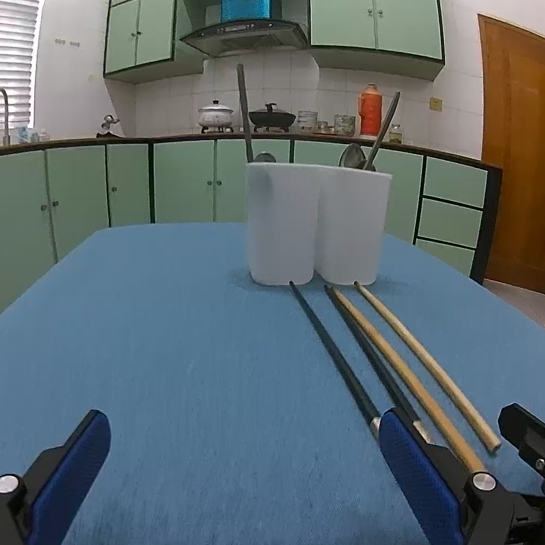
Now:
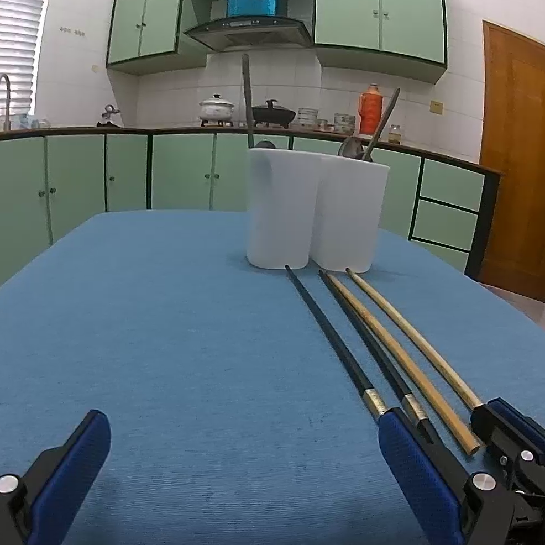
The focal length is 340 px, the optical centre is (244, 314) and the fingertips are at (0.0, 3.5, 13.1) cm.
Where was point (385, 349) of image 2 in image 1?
[392, 370]
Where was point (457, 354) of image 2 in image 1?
[463, 372]
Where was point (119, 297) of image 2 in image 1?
[122, 321]
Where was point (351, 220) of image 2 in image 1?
[355, 231]
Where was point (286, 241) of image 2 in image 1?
[288, 256]
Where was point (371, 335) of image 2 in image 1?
[377, 355]
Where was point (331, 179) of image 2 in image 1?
[333, 191]
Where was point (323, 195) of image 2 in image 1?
[325, 208]
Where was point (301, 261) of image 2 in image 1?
[306, 276]
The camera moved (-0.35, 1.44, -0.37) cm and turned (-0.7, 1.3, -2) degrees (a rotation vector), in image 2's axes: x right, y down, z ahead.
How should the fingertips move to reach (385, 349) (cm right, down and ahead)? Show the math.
In image 1: (392, 370)
Lens distortion: too large to triangulate
Depth by eye ≈ 22.2 cm
Right of the camera ≈ 9.9 cm
Down from the camera ≈ 2.4 cm
Offset = (right, down, depth) - fingertips = (9.9, 2.4, 22.2) - (0.0, 3.5, 13.1) = (9.9, -1.1, 9.1) cm
Would the fingertips close on that exact spot? no
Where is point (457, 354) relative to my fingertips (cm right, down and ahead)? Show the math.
In image 1: (463, 372)
Lens distortion: too large to triangulate
Depth by eye ≈ 22.0 cm
Right of the camera ≈ 16.2 cm
Down from the camera ≈ 3.0 cm
Offset = (right, down, depth) - fingertips = (16.2, 3.0, 22.0) - (0.0, 3.5, 13.1) = (16.2, -0.5, 8.9) cm
Would the fingertips close on that exact spot? no
